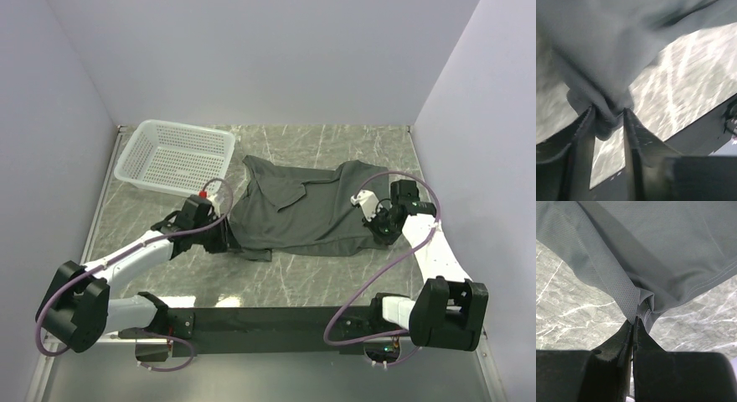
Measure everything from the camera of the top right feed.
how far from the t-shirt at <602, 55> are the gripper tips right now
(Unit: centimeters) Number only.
5.2

